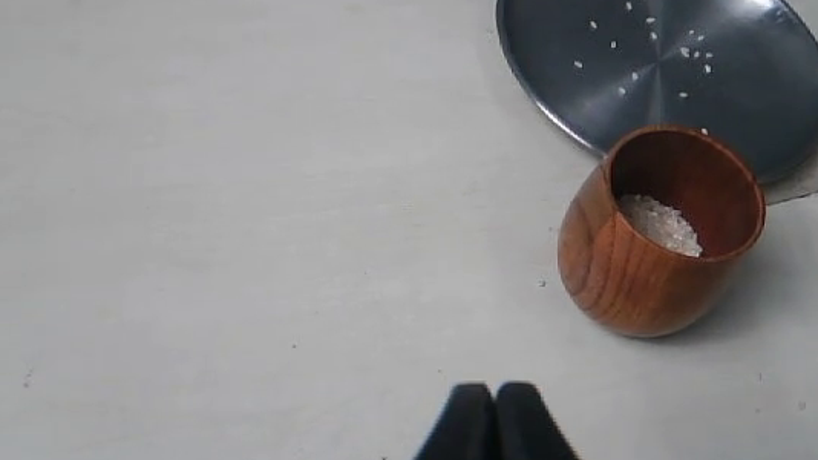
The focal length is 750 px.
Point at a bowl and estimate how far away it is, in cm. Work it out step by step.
Position in the image: (645, 290)
Endpoints: (599, 321), (715, 141)
Size in the image = √((715 - 599)² + (321 - 141)²) = 214 px
Real size ≈ 9.0 cm
Distance = focal length × real size / size in the image = 750 × 9.0 / 214 = 31.5 cm
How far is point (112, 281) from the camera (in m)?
0.316
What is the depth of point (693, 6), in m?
0.483
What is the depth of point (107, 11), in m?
0.391
